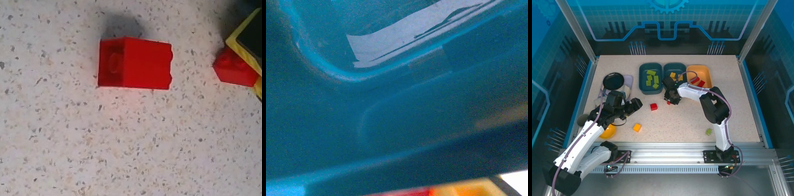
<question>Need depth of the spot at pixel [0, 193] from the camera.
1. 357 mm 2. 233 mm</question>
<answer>2</answer>
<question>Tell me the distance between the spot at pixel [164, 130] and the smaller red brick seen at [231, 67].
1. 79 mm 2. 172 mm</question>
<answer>1</answer>
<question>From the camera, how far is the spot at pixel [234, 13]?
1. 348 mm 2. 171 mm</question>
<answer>1</answer>
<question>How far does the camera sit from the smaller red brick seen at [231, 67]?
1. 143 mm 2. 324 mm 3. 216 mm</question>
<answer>2</answer>
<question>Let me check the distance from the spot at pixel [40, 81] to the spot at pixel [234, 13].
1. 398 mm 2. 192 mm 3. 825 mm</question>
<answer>2</answer>
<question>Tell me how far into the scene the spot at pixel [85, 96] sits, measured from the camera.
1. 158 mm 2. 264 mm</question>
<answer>2</answer>
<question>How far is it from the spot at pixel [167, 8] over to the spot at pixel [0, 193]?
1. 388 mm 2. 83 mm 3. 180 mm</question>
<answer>3</answer>
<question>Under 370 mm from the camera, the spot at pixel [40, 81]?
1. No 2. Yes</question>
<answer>2</answer>
